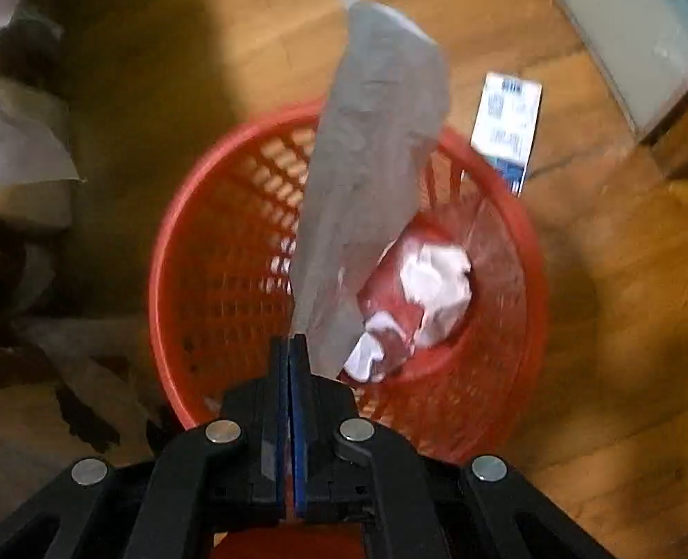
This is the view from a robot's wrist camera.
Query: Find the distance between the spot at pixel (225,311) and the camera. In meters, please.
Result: Roughly 0.374 m.
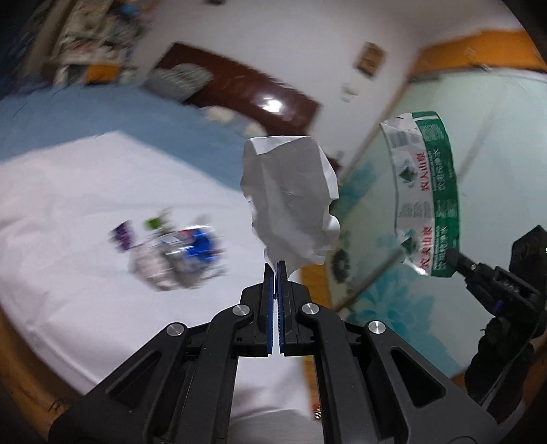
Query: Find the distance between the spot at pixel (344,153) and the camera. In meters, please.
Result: Roughly 2.270 m.
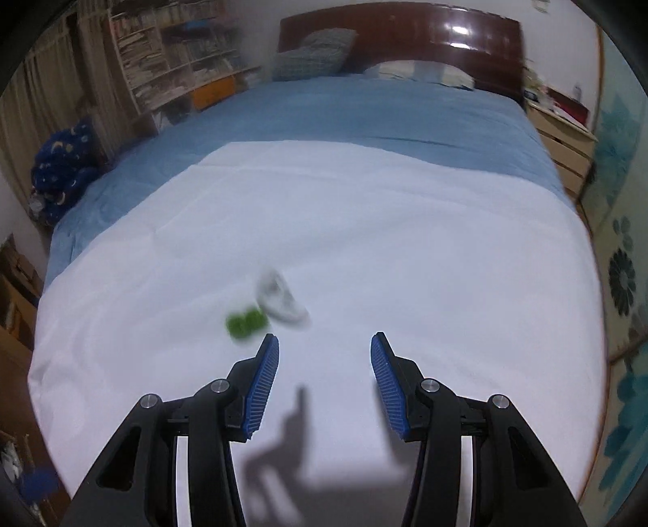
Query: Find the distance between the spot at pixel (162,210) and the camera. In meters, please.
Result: Roughly 0.404 m.
